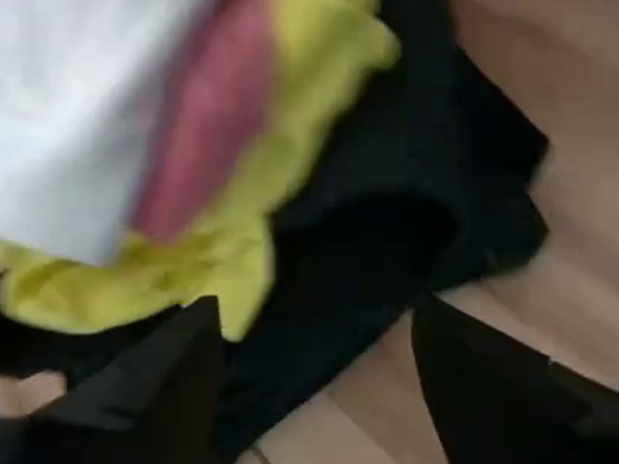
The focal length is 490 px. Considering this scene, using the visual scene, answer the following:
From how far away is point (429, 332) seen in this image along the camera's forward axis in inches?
3.97

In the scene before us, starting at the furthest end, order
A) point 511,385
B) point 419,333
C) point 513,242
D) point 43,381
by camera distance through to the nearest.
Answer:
point 43,381 > point 513,242 > point 419,333 > point 511,385

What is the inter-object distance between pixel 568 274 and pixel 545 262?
0.01 metres

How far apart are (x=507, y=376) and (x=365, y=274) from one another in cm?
18.6

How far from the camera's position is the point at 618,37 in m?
0.27

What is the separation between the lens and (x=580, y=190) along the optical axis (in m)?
0.26

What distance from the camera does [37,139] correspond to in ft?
0.54

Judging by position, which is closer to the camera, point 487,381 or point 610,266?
point 487,381

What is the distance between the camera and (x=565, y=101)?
0.883 ft

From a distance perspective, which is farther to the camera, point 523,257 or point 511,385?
point 523,257

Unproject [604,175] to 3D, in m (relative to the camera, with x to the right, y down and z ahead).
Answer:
(0.150, -0.029, 0.258)

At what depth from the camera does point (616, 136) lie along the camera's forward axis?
10.21 inches

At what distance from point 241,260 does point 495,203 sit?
0.420ft

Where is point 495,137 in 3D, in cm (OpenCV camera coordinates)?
(9.3, -4.8, 25.4)

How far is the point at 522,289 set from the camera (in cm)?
25.3

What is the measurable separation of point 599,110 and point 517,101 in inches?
1.58

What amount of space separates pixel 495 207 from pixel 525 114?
6.5cm

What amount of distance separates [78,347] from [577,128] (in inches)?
11.87

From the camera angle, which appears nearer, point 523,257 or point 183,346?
point 183,346

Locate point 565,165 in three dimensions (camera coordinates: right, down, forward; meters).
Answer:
(0.133, -0.035, 0.264)

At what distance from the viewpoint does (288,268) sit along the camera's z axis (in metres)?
0.27

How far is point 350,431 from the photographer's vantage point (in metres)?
0.27

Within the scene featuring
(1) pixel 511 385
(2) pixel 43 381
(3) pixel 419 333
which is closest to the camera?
(1) pixel 511 385
